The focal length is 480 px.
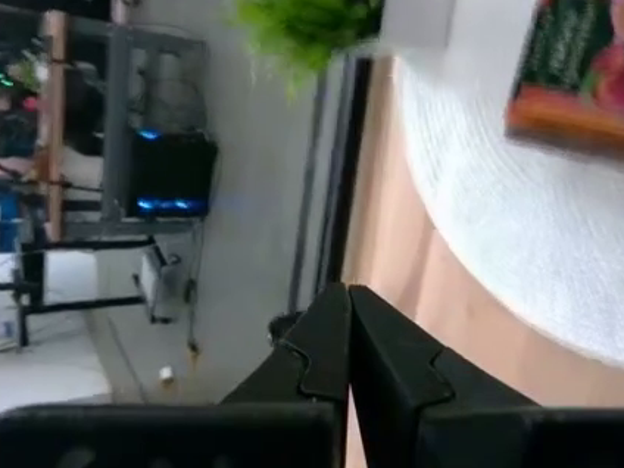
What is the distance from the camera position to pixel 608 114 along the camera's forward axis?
0.210 m

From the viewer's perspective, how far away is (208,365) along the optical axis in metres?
3.075

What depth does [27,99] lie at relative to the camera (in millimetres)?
3553

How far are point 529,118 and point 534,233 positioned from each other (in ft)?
0.291

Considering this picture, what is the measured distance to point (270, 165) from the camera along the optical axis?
2.373 meters

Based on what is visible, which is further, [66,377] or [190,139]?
[66,377]

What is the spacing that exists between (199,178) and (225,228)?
37.5cm

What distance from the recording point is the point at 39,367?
14.948 ft

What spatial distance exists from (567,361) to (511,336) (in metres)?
0.037

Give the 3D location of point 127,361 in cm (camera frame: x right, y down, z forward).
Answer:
(-181.5, 124.8, 467.3)

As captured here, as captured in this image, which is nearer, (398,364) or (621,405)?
(398,364)

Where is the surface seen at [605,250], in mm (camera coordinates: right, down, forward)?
(160, 9, 259)

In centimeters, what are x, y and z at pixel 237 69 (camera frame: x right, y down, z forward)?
(-42.0, -92.5, 266.9)

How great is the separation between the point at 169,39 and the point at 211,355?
2.041 metres

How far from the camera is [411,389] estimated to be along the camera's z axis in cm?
6.4

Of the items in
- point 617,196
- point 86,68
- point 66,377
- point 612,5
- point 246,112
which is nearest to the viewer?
point 612,5

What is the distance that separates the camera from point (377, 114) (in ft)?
1.351

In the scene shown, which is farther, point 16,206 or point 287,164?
point 16,206

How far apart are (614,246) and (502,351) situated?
0.099 meters

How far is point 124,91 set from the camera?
2.741 metres

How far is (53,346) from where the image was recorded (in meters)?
4.782

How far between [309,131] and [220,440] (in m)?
2.096

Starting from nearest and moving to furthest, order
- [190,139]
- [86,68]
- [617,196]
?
[617,196], [190,139], [86,68]
